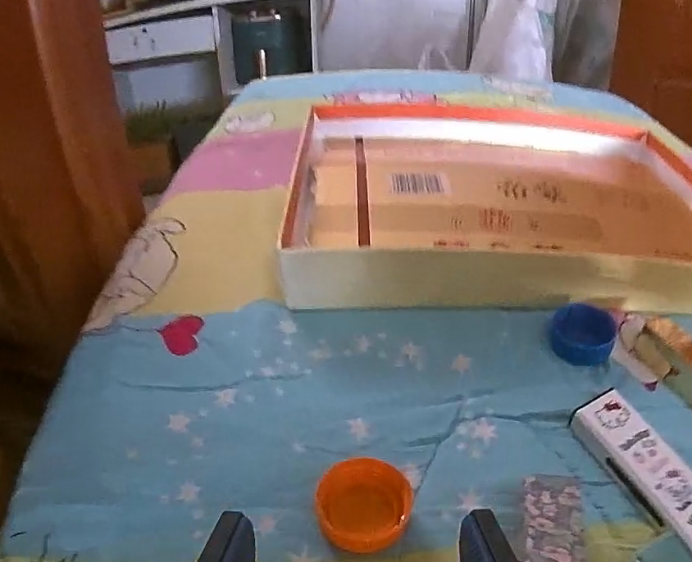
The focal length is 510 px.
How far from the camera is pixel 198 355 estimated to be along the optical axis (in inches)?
8.31

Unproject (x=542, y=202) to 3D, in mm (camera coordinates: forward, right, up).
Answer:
(310, 126, 55)

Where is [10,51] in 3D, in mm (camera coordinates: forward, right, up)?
(182, -155, 120)

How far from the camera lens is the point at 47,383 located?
0.697 ft

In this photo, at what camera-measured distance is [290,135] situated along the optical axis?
0.434 metres

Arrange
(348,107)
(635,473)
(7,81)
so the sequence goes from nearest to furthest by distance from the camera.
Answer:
(635,473) → (7,81) → (348,107)

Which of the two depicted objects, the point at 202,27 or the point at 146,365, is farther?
the point at 202,27

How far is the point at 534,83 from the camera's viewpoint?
65.1 centimetres

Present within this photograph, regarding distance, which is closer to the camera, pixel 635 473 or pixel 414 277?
pixel 635 473

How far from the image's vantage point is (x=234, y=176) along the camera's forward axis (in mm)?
365

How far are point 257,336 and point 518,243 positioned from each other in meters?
0.156

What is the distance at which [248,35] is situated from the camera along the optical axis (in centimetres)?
165.3

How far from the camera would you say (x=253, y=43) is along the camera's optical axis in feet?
5.476

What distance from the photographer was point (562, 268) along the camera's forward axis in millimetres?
218

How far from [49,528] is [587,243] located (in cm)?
30.8

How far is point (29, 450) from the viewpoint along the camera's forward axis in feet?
0.570

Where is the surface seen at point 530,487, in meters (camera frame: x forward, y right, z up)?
(0.138, 0.057, -0.062)

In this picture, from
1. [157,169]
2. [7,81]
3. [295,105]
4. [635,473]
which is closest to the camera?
[635,473]

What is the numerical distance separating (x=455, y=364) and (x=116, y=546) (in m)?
0.149

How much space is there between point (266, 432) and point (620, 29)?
1242 millimetres

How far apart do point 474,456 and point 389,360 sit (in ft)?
0.186

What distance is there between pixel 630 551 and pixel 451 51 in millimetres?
2197

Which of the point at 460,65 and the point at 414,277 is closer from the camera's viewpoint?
the point at 414,277
